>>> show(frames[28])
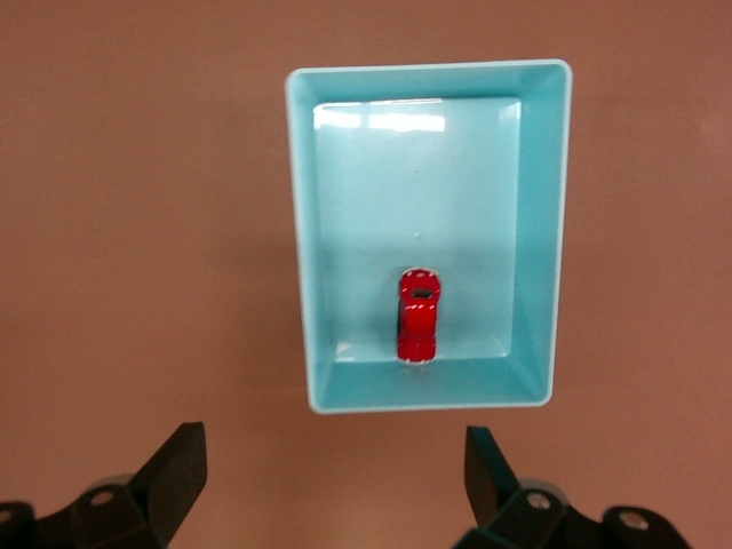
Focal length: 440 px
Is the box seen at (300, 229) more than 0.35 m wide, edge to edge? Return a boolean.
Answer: False
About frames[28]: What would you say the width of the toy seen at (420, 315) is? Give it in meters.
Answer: 0.041 m
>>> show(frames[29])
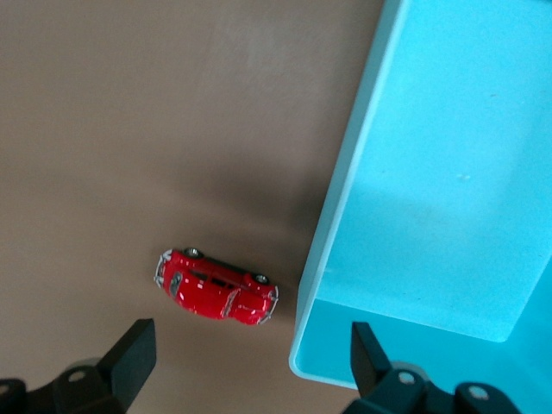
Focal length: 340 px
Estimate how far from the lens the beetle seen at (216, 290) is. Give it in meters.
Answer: 0.292 m
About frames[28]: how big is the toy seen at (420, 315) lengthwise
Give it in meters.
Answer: 0.106 m
